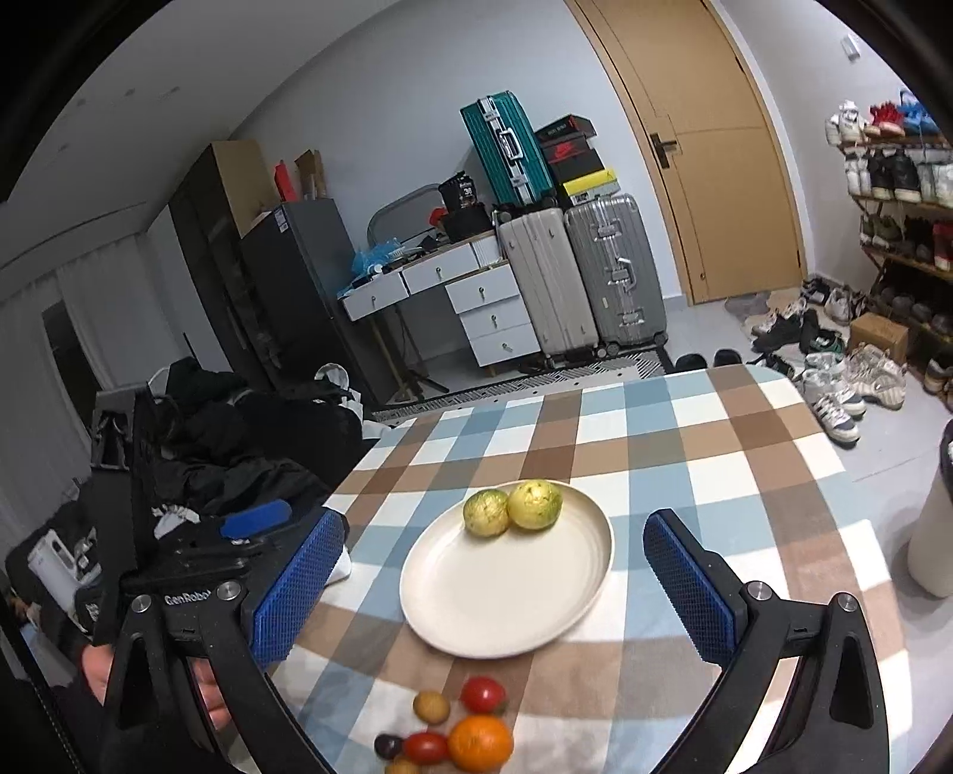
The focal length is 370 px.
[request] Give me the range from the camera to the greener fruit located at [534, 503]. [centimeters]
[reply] 31.8
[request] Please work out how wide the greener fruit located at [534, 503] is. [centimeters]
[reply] 4.9
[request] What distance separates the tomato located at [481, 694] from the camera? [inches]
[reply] 7.4
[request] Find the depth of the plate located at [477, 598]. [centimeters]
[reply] 29.2
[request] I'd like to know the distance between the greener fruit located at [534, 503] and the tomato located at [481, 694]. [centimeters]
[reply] 17.2
